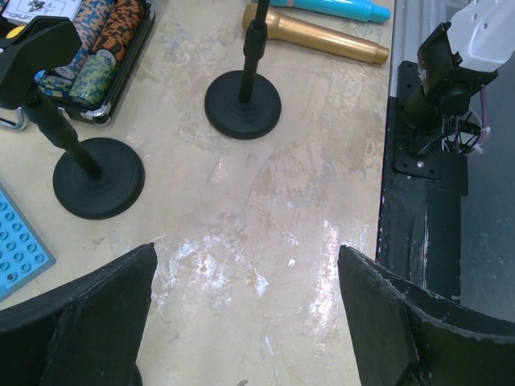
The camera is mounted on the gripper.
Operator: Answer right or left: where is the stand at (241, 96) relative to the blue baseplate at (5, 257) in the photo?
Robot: Right
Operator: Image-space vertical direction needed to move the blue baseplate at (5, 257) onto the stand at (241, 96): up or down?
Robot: Up
